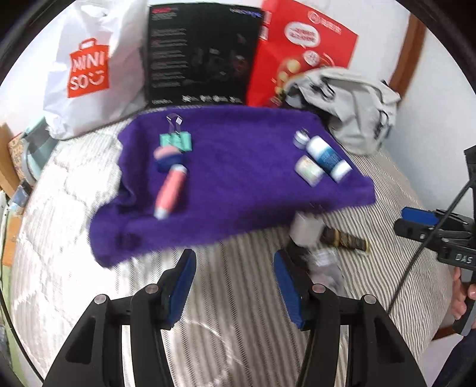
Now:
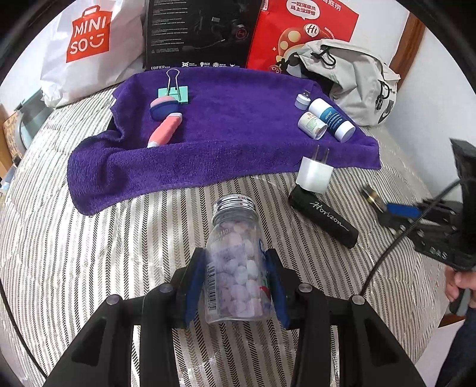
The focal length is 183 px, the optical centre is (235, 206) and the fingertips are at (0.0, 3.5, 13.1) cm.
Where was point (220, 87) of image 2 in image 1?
[222, 130]
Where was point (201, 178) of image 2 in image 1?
[206, 238]
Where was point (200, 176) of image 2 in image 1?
[205, 237]
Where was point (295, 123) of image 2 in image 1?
[294, 168]
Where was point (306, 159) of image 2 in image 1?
[298, 216]
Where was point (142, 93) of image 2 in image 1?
[146, 140]
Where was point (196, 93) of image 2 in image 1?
[199, 139]
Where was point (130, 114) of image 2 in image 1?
[137, 170]
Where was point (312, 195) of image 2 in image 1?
[304, 248]
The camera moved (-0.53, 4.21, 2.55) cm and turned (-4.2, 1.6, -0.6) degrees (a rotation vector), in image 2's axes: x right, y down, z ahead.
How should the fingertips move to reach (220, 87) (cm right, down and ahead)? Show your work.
In image 1: (222, 130)
Lens distortion: too large to triangulate
Depth ≈ 25.3 cm
Right of the camera ≈ -2.3 cm
Down from the camera ≈ -19.3 cm
Offset = (right, down, depth) - fingertips = (-2.3, -19.3, 25.3) - (0.0, 3.5, 13.1) = (-2.3, -22.8, 12.2) cm
Would the fingertips close on that exact spot? no
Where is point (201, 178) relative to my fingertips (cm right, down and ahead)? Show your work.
In image 1: (206, 238)
Lens distortion: small
With the camera's turn undone = (206, 238) rotated by (4.2, -1.6, 0.6) degrees = (201, 224)
Disparity in y = 224 - 178 = 46 px
Pixels from centre = 224 - 206 = 18 px
Depth = (focal length × move down - pixels from centre × move ahead) / disparity = (183 × 4.21 - 18 × 2.55) / 46 = (770.43 - 45.9) / 46 = 724.53 / 46 = 15.8 cm
Right of the camera = (x - centre x) × depth / focal length = (201 - 235) × 15.8 / 183 = -2.9 cm
Down from the camera = (y - centre y) × depth / focal length = (178 - 206) × 15.8 / 183 = -2.4 cm
Offset = (right, down, depth) - fingertips = (-2.9, -2.4, 15.8) - (0.0, 3.5, 13.1) = (-2.9, -5.9, 2.7) cm
Would the fingertips close on that exact spot? no
